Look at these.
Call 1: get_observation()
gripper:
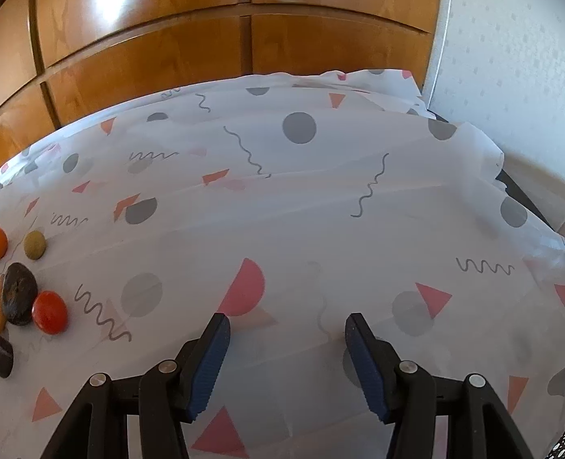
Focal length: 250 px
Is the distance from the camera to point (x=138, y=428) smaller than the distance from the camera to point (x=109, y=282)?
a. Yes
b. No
a.
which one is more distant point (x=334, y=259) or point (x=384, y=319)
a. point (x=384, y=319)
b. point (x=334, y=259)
b.
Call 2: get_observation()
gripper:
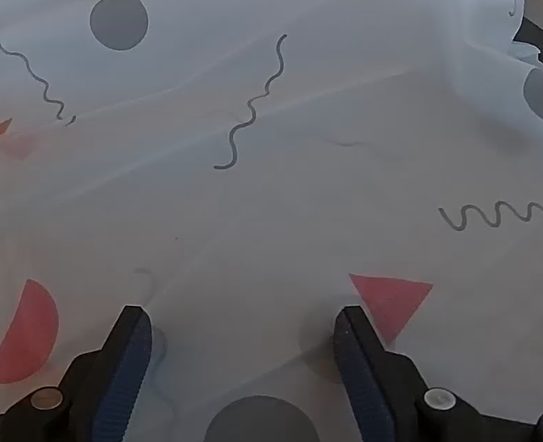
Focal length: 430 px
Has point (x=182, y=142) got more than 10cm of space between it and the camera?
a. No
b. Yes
b.
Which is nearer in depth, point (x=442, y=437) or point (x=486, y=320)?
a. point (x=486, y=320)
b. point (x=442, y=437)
b.
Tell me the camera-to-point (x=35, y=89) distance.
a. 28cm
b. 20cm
b.
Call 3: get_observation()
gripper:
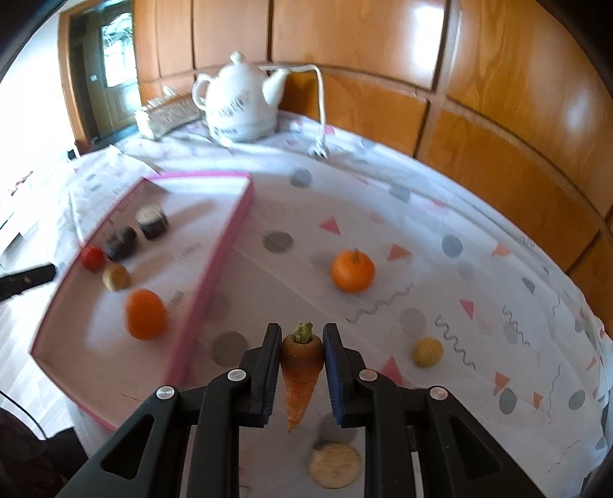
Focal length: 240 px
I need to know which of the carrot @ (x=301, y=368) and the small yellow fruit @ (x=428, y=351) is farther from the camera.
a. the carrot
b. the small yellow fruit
b.
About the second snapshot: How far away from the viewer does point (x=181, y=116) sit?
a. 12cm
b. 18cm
b.
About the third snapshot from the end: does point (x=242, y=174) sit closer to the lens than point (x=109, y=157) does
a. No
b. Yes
b.
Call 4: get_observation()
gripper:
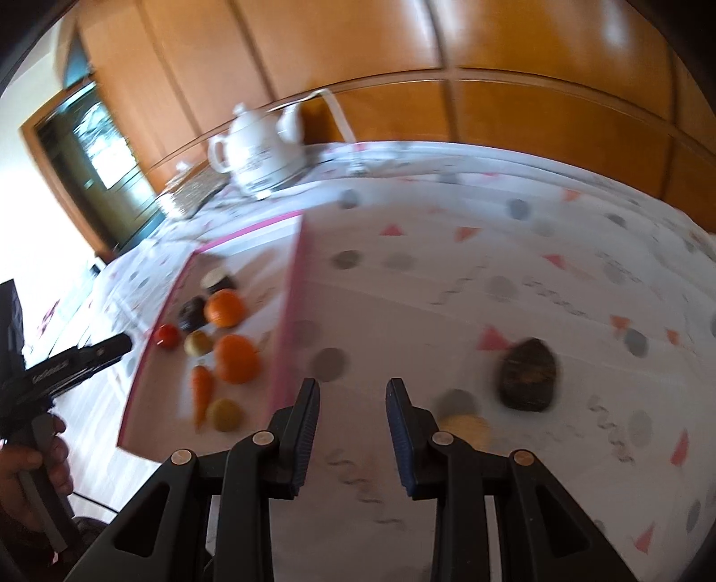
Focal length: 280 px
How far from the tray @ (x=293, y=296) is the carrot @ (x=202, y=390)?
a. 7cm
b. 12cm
b.
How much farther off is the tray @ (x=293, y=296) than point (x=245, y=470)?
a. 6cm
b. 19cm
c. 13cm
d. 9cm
b.
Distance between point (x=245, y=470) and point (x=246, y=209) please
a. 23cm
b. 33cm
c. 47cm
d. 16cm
c.
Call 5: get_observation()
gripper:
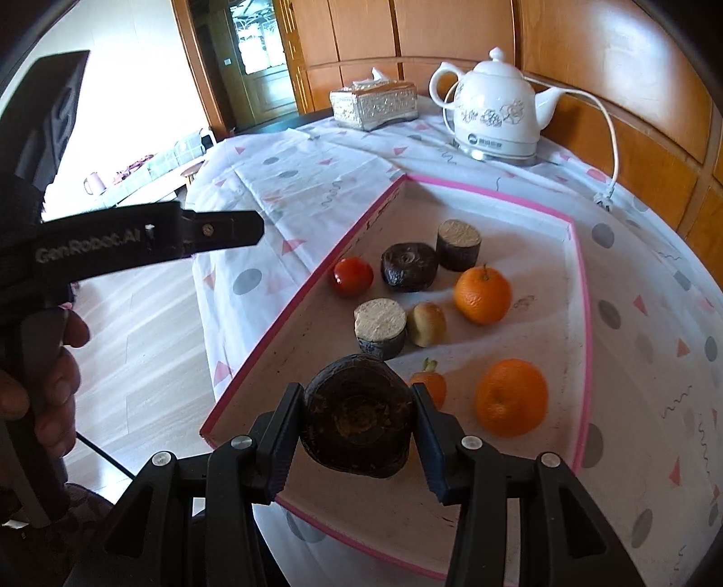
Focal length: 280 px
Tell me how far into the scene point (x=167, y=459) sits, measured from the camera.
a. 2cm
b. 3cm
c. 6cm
c.
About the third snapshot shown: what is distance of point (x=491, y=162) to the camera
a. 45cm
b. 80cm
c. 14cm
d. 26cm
d.
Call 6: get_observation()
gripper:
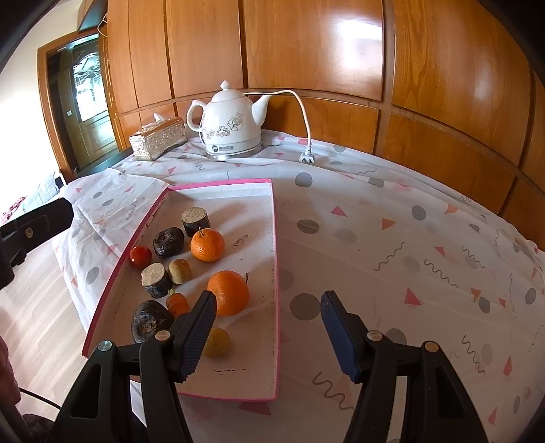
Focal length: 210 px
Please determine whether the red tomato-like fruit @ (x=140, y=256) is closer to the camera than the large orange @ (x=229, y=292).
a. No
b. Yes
a.
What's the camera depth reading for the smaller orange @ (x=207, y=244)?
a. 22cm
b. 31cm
a.
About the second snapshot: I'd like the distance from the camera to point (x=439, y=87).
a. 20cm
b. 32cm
a.
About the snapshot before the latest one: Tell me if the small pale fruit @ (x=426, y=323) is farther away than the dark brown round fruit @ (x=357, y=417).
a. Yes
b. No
a.
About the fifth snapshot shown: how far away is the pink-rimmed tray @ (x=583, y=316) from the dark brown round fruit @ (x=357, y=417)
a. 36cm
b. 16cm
b.
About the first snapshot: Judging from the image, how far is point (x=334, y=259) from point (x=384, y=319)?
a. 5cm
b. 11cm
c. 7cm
a.
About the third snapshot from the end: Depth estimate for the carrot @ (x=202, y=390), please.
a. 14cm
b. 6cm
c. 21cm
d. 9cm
c.
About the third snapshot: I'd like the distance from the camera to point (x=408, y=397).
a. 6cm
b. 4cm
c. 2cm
a.
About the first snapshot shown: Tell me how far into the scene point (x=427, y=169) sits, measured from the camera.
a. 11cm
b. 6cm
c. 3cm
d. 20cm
d.
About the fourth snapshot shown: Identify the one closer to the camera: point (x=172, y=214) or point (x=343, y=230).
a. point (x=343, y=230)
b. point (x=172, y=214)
a.
